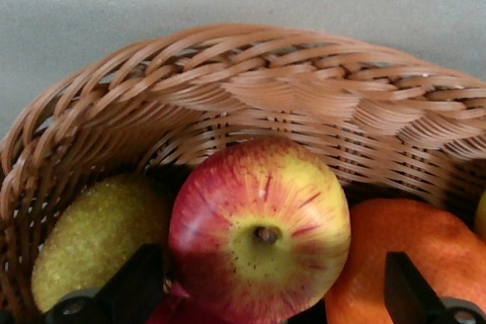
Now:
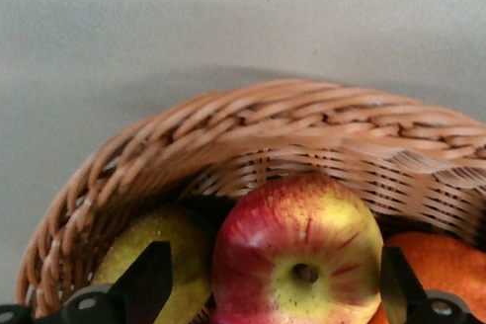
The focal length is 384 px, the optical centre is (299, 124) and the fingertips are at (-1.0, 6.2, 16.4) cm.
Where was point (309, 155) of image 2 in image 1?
[269, 119]
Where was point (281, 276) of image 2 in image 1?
[239, 236]
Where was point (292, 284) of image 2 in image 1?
[250, 246]
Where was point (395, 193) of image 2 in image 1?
[360, 157]
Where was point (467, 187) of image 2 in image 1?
[433, 147]
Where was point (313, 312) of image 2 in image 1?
[272, 276]
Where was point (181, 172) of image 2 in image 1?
[131, 135]
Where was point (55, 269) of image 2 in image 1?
out of view
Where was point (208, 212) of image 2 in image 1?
[169, 181]
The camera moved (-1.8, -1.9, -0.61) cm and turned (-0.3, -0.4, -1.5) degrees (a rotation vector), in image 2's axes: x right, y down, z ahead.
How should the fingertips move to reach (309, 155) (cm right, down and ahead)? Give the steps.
Same point in image 1: (269, 119)
Lens distortion: small
Without the rotation = (269, 119) rotated by (0.3, 0.4, 1.5) degrees = (272, 116)
Shift in y = 116 - 155 = -39 px
Pixels from centre = 116 - 124 = -8 px
Depth = (focal length × move down - pixels from centre × move ahead) / shift = (384 × (-1.9) - (-8) × (-0.61)) / (-39) = (-729.6 - 4.88) / (-39) = -734.48 / (-39) = 18.8 cm
Right of the camera = (x - centre x) × depth / focal length = (309 - 299) × 18.8 / 384 = 0.5 cm
Down from the camera = (y - centre y) × depth / focal length = (155 - 124) × 18.8 / 384 = 1.5 cm
From the fingertips = (right, down, depth) - fingertips = (0.5, 1.5, 18.8) - (-1.0, 6.2, 16.4) = (1.5, -4.7, 2.4) cm
Would the fingertips close on that exact spot? no
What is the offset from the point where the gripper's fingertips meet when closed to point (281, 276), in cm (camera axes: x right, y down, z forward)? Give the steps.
Same point in image 1: (239, 236)
Lens distortion: small
Without the rotation = (239, 236) rotated by (0.3, 0.4, 1.5) degrees = (239, 232)
Shift in y = 232 - 276 = -44 px
Pixels from centre = 232 - 124 = 108 px
Depth = (focal length × move down - pixels from centre × move ahead) / shift = (384 × (-1.9) - 108 × (-0.61)) / (-44) = (-729.6 - (-65.88)) / (-44) = -663.72 / (-44) = 15.1 cm
Right of the camera = (x - centre x) × depth / focal length = (281 - 299) × 15.1 / 384 = -0.7 cm
Down from the camera = (y - centre y) × depth / focal length = (276 - 124) × 15.1 / 384 = 6.0 cm
From the fingertips = (right, down, depth) - fingertips = (-0.7, 6.0, 15.1) - (-1.0, 6.2, 16.4) = (0.3, -0.2, -1.3) cm
Would the fingertips close on that exact spot? yes
